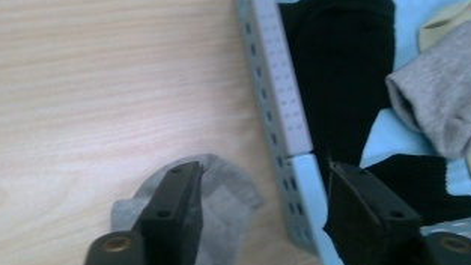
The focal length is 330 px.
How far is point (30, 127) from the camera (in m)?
0.202
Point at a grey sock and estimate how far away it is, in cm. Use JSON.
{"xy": [449, 88], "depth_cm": 22.9}
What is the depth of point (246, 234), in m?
0.221
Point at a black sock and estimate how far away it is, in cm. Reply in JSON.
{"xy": [411, 173], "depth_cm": 23.7}
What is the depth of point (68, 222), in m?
0.201
